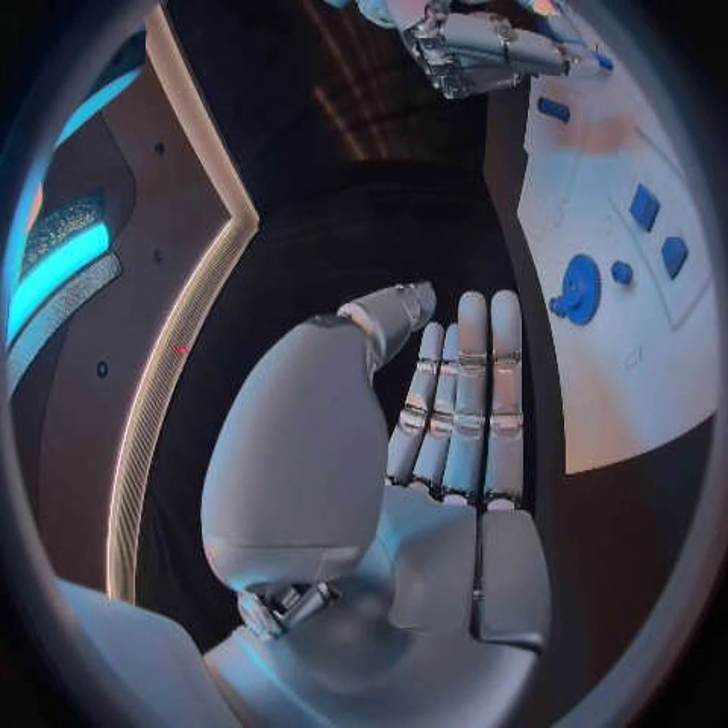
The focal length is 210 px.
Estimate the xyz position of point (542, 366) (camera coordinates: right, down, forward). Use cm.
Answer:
(28.3, 0.3, 26.0)

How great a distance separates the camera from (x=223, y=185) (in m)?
1.407

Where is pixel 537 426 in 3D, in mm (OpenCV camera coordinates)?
(275, 82, 258)

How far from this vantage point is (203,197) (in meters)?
1.282

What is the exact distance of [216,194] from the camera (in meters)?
1.370

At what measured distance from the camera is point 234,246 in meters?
1.485

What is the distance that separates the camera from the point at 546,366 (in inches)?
9.66

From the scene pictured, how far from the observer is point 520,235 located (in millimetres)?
319

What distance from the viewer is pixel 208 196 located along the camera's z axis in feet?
4.306

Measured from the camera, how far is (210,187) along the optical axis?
4.300ft

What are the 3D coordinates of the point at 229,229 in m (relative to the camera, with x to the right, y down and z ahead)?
(-1.281, -1.003, 1.511)

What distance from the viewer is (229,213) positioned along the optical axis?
1.497 m
